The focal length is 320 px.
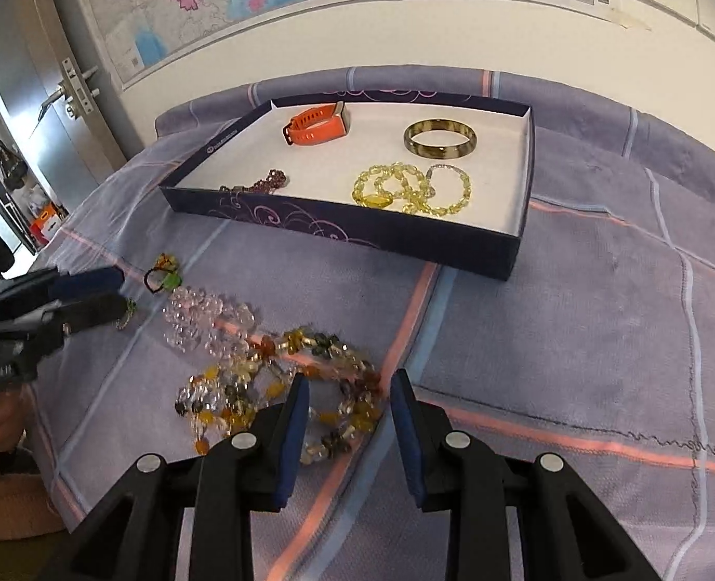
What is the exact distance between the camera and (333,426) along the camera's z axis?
12.3cm

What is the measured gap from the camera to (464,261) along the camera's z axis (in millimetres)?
156

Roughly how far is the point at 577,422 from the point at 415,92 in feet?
0.963

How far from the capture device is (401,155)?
239 millimetres

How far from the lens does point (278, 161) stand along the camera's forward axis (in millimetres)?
272

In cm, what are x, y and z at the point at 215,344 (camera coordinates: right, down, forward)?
(-7.8, 2.9, 16.1)

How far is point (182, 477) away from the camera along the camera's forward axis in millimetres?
59

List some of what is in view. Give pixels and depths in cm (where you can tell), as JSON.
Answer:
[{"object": "dark bracelet", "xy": [262, 183]}, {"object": "tray", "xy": [449, 241], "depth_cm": 15.0}, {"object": "orange band", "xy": [316, 124]}, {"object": "amber bead strand", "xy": [283, 384]}]

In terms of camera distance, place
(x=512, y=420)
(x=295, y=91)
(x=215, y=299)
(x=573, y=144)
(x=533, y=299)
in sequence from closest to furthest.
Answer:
1. (x=512, y=420)
2. (x=533, y=299)
3. (x=215, y=299)
4. (x=573, y=144)
5. (x=295, y=91)

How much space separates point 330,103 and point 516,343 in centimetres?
30.7

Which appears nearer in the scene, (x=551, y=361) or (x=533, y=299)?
(x=551, y=361)

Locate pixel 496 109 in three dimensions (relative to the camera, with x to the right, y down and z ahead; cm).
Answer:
(12.6, -16.4, 23.5)

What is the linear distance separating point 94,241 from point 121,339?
0.668 feet

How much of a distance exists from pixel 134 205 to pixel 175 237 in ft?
0.465

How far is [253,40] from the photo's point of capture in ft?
1.126

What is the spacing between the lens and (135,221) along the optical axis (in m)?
0.277

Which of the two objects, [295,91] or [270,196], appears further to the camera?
[295,91]

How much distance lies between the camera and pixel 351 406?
0.417 feet
